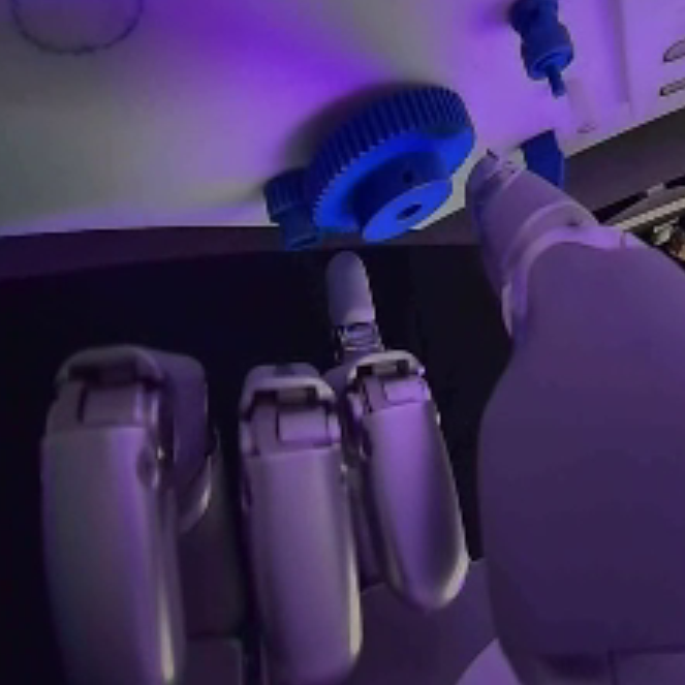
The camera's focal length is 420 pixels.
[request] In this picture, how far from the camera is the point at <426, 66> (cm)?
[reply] roughly 11.3 centimeters
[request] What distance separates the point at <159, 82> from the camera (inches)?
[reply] roughly 3.5 inches
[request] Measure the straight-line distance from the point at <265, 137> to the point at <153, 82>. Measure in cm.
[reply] roughly 4.7 centimeters
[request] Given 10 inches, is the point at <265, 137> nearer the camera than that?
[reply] yep
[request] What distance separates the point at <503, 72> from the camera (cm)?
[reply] roughly 12.3 centimeters
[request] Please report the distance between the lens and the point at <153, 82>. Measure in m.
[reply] roughly 0.087 meters
